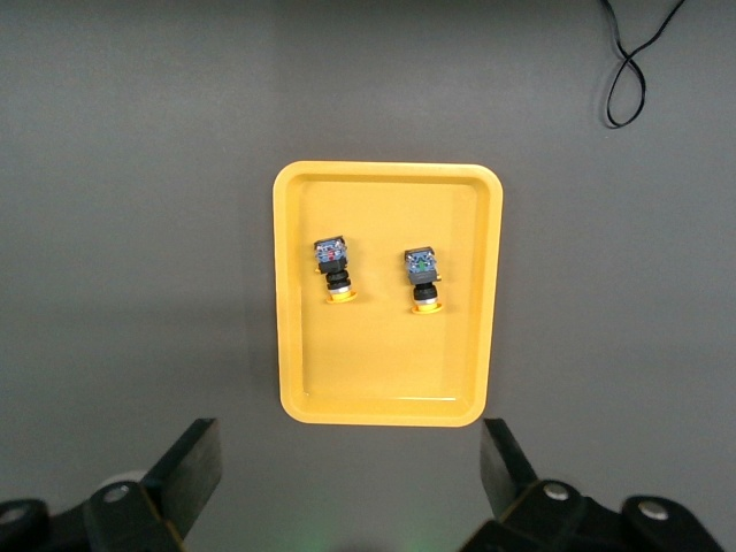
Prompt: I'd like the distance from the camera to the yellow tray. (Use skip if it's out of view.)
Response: 23.4 in, roughly.

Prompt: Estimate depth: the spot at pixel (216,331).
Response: 23.2 in from the camera.

